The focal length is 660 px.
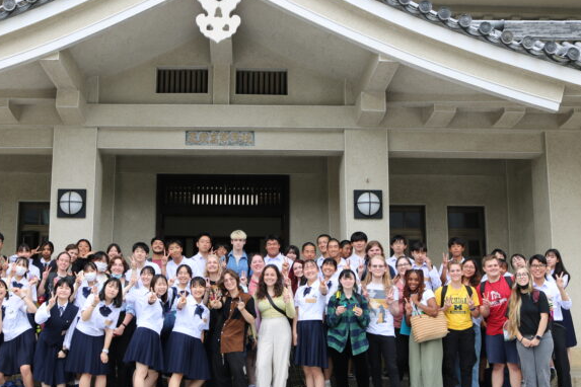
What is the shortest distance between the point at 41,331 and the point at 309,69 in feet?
17.8

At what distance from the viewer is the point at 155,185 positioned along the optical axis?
11.8 metres

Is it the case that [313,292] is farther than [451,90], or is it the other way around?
[451,90]

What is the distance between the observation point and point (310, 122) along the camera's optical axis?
9914mm

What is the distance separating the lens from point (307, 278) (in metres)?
7.63

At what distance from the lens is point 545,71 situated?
343 inches

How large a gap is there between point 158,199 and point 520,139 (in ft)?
20.2

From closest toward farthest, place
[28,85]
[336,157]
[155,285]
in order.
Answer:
[155,285], [28,85], [336,157]

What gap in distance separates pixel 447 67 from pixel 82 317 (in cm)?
552

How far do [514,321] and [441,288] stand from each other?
34.0 inches

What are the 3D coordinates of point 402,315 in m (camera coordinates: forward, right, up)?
(7.93, 1.32, -1.45)

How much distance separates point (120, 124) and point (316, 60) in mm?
3077

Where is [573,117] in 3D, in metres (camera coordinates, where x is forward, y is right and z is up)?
(9.99, 4.15, 1.13)

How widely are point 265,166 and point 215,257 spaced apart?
4.57m

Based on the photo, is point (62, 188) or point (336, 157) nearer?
point (62, 188)

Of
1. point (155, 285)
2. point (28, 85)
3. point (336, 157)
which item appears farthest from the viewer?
point (336, 157)

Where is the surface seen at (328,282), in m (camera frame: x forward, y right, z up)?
(7.70, 0.43, -1.03)

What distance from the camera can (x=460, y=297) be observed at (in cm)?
778

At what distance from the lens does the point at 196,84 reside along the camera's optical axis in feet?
33.2

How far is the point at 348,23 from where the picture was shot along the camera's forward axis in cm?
863

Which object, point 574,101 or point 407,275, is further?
point 574,101

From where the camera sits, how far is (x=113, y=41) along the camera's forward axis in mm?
9001

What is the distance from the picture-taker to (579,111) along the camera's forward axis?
987 centimetres
